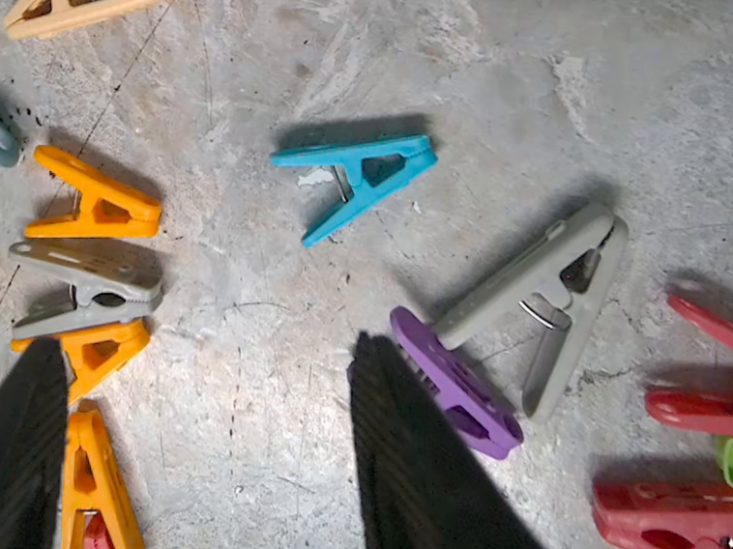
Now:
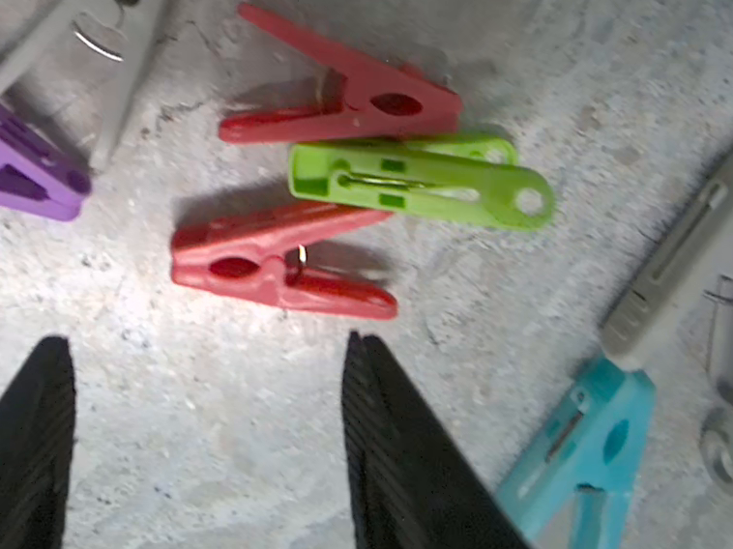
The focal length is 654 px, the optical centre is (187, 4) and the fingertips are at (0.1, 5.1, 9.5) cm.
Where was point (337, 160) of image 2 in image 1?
out of view
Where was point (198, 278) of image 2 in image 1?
[629, 541]
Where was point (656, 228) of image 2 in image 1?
out of view
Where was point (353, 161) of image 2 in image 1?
out of view
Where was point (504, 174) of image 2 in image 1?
out of view
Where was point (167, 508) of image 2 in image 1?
out of view
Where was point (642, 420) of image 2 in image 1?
out of view
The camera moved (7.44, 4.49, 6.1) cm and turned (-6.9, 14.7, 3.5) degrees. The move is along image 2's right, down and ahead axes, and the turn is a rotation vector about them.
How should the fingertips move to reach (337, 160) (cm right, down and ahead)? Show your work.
Match in image 1: out of view, so can't triangulate
Depth by eye ≈ 15.2 cm
Right of the camera ≈ 3.5 cm
Down from the camera ≈ 3.4 cm
From the fingertips = (right, down, depth) - fingertips = (3.5, 3.4, 15.2) - (0.1, 5.1, 9.5) = (3.4, -1.7, 5.7) cm
Between the fingers? no
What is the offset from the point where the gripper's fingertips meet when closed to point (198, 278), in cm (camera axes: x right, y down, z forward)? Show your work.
Match in image 1: (629, 541)
Lens distortion: small
Without the rotation = (629, 541) rotated by (6.9, -14.7, -3.5) degrees = (417, 350)
Parallax in x = 417 - 198 = 219 px
Pixels from centre = 417 - 187 = 230 px
Depth = (focal length · move right - pixels from centre · move ahead) / parallax = (654 · 7.44 - 230 · 6.1) / 219 = (4865.76 - 1403) / 219 = 3462.76 / 219 = 15.8 cm
Right of the camera ≈ 0.3 cm
Down from the camera ≈ 6.2 cm
From the fingertips = (right, down, depth) - fingertips = (0.3, 6.2, 15.8) - (0.1, 5.1, 9.5) = (0.2, 1.1, 6.3) cm
Between the fingers? no
